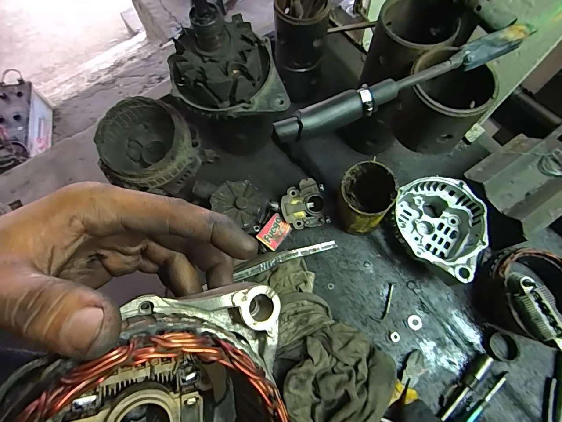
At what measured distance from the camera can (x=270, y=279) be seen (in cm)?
48.6

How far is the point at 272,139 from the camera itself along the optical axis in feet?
1.952

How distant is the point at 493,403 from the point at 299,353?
272mm

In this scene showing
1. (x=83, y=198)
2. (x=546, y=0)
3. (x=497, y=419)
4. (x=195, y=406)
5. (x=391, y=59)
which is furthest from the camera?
(x=546, y=0)

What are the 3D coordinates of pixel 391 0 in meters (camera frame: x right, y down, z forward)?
(0.129, -0.245, 0.374)

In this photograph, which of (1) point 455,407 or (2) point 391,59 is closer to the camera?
(2) point 391,59

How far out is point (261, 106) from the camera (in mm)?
414

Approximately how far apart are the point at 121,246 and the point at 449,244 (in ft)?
1.538

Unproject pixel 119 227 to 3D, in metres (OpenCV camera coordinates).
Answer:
(-0.084, 0.009, 0.166)

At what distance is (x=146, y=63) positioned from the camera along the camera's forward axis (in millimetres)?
2164

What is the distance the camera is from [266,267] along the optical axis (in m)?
0.499

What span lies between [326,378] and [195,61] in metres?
0.429

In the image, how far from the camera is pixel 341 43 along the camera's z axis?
2.163ft

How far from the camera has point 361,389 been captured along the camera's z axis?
0.408 metres

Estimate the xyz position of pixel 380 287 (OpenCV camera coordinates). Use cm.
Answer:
(15.1, 11.6, 48.7)

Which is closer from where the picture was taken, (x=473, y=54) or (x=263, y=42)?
(x=473, y=54)

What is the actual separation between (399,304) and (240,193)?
0.959ft

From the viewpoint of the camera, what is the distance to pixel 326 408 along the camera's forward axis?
41.1 centimetres

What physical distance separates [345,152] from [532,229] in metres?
0.289

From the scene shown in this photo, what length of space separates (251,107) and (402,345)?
1.288ft

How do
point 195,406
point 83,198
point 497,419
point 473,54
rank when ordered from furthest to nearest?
1. point 497,419
2. point 473,54
3. point 195,406
4. point 83,198

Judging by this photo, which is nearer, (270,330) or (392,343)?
(270,330)

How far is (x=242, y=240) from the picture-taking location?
16.5cm
